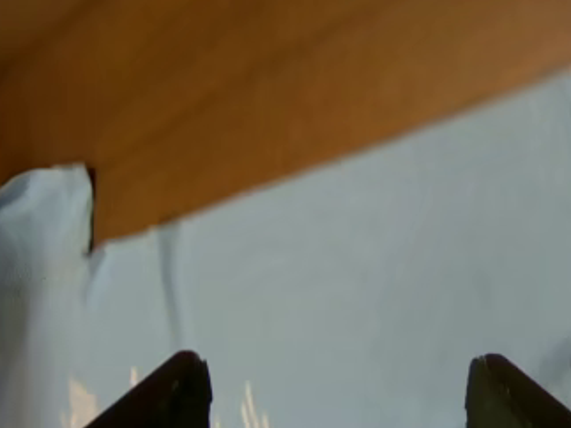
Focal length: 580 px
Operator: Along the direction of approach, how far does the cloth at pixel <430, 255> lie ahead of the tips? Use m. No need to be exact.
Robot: 0.22 meters
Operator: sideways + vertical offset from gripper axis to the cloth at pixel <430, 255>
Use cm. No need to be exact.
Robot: 6 centimeters to the right, then 12 centimeters down
